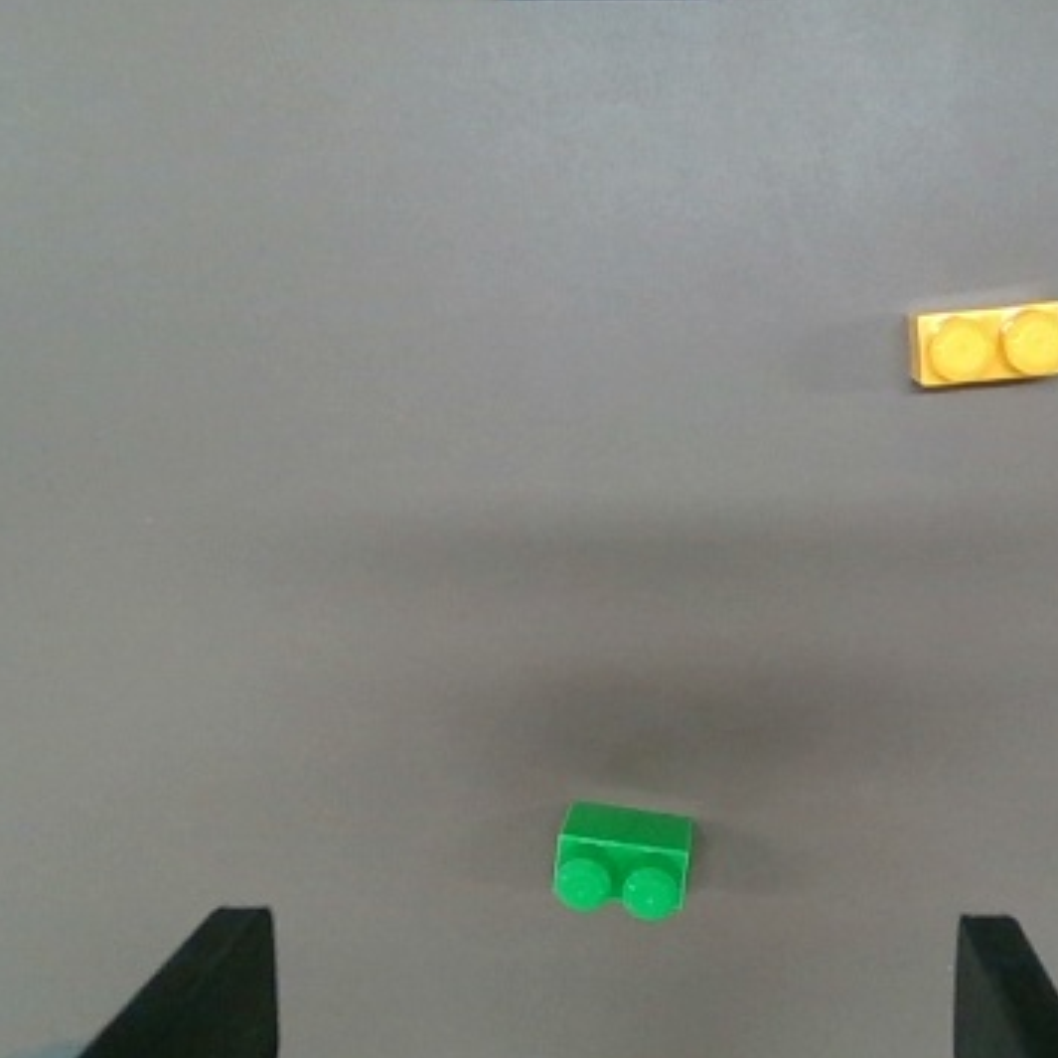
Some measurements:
In this shot, the vertical image direction of the yellow block seen at (987, 344) with respect to the green two-stud brick seen at (627, 862) is up.
To place the yellow block seen at (987, 344) at the green two-stud brick seen at (627, 862), the robot would have to move it horizontally to the left in the image.
